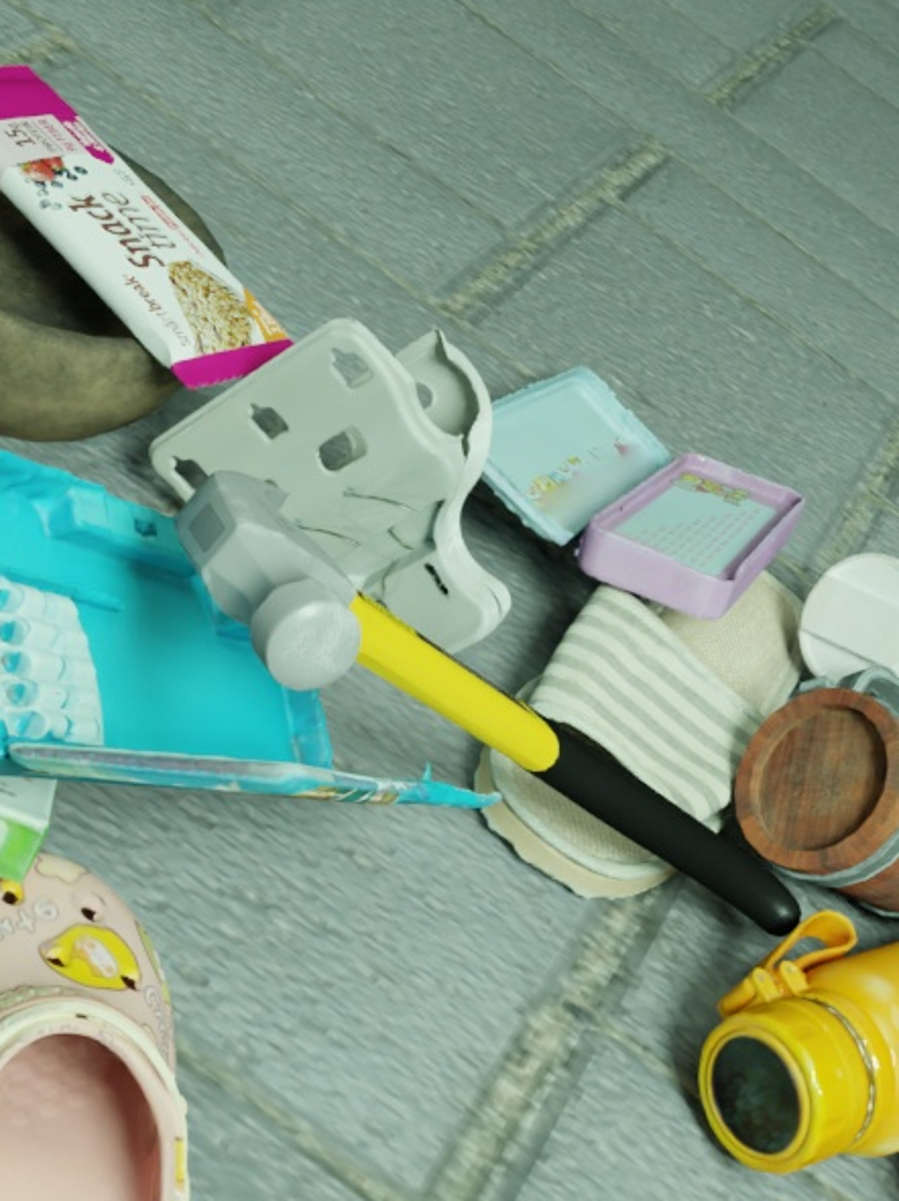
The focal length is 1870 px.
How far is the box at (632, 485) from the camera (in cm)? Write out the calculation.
Edges: (494, 405), (765, 568)
Real size parallel to the image plane ≈ 15.4 cm
Apparent size = √((765 − 494)² + (568 − 405)²) = 316 px
Distance from the camera = focal length × real size ÷ apparent size = 1870 × 15.4 ÷ 316 = 91.1 cm
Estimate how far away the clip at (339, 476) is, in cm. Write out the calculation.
Edges: (170, 426), (505, 617)
Real size parallel to the image plane ≈ 16.1 cm
Apparent size = √((505 − 170)² + (617 − 426)²) = 386 px
Distance from the camera = focal length × real size ÷ apparent size = 1870 × 16.1 ÷ 386 = 78.0 cm
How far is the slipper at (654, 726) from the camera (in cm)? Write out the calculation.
Edges: (769, 573), (573, 892)
Real size parallel to the image plane ≈ 16.9 cm
Apparent size = √((769 − 573)² + (892 − 573)²) = 374 px
Distance from the camera = focal length × real size ÷ apparent size = 1870 × 16.9 ÷ 374 = 84.5 cm
